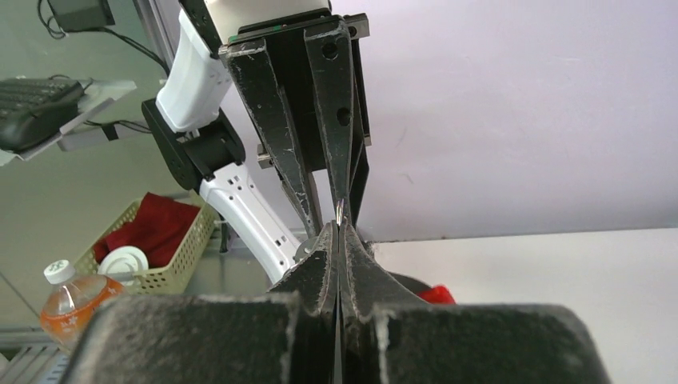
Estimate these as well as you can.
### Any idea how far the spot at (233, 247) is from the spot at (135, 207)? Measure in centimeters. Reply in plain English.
It's about 28.1 cm.

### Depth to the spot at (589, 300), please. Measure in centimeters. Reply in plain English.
That's 55.5 cm.

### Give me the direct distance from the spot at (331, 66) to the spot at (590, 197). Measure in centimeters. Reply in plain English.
~76.8 cm

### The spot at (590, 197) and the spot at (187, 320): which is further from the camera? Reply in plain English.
The spot at (590, 197) is further away.

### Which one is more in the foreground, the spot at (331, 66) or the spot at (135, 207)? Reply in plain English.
The nearer one is the spot at (331, 66).

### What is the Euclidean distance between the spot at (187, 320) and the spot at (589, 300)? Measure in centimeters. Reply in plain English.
approx 68.9 cm

